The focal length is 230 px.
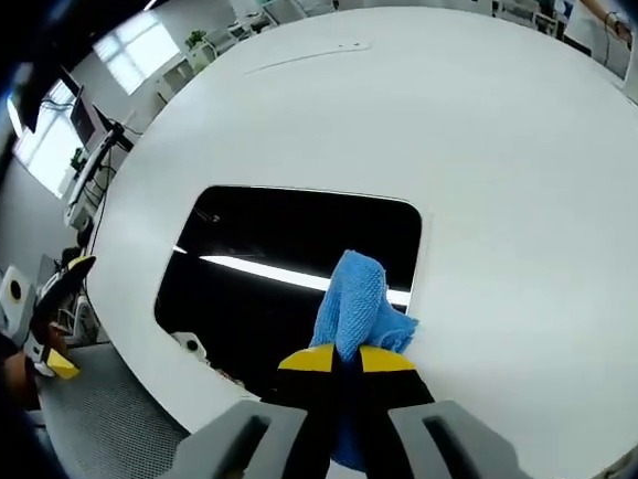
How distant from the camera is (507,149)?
0.493 ft

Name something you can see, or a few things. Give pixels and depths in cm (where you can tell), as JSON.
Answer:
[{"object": "cloth", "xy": [354, 305], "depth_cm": 10.7}, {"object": "mirror", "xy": [277, 261]}]

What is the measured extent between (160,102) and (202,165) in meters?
4.639

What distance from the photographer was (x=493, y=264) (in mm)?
121

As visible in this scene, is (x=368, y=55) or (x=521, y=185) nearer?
(x=521, y=185)

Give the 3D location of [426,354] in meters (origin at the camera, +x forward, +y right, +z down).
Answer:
(0.113, 0.062, 0.067)

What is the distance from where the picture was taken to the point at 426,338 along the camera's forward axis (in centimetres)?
11.7

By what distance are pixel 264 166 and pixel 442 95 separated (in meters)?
0.218

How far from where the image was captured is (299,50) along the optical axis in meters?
0.403

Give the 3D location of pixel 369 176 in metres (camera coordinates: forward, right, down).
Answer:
(0.180, 0.040, -0.051)

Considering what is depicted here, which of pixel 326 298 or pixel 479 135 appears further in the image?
pixel 479 135

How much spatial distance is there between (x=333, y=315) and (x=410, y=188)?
110 mm

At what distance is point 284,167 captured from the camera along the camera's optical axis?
0.216m

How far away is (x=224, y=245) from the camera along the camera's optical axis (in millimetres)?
190

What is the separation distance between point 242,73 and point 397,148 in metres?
0.493

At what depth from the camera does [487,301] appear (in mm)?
113

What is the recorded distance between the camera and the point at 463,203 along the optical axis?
0.476 ft

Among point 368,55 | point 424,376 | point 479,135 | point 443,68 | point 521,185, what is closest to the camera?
point 424,376
